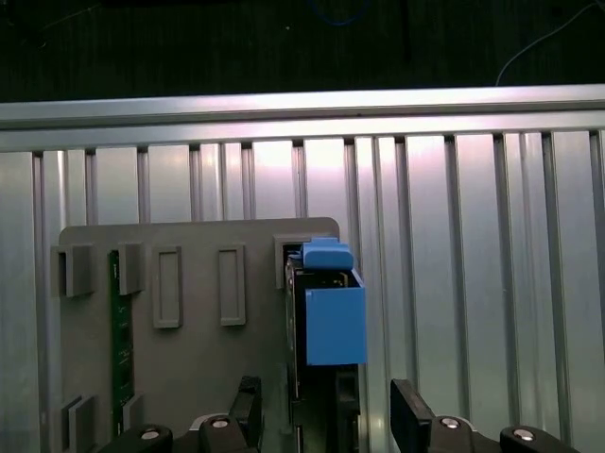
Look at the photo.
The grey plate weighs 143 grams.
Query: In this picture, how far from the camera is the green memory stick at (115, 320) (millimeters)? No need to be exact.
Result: The camera is 249 mm from the green memory stick at (115, 320).
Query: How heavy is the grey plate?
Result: 143 grams
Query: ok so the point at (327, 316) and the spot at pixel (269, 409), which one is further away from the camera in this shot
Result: The spot at pixel (269, 409) is further away.
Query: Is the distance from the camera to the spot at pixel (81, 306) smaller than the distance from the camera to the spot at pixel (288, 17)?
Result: Yes
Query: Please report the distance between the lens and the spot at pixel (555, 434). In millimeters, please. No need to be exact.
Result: Close to 287 mm.
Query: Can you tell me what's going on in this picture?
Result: A black two-fingered gripper reaches toward a blue and black part on a grey fixture plate, which sits on a ridged metal surface.
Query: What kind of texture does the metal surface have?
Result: It has long parallel grooves and ridges running along it.
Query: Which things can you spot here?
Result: Gripper fingers, grey plate, blue and black part, green strip, grooved metal surface, thin wire
